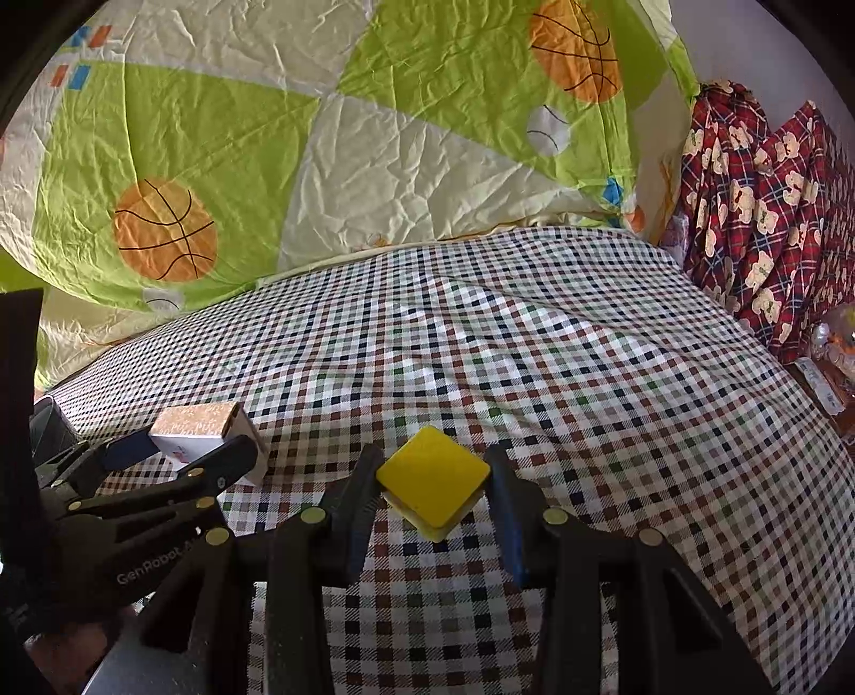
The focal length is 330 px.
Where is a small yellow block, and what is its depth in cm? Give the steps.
Pixel: (432, 479)
Opposite edges: (400, 448), (468, 512)
Size in the image = sqrt((468 - 400)^2 + (512 - 448)^2) = 93 px
True size: about 3.2 cm
Distance from the camera = focal length * true size / size in the image = 330 * 3.2 / 93 = 11.4 cm
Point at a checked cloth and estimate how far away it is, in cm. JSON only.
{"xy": [574, 348], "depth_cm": 21.7}
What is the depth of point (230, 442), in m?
0.134
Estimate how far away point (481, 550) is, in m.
0.127
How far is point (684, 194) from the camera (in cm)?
36.8
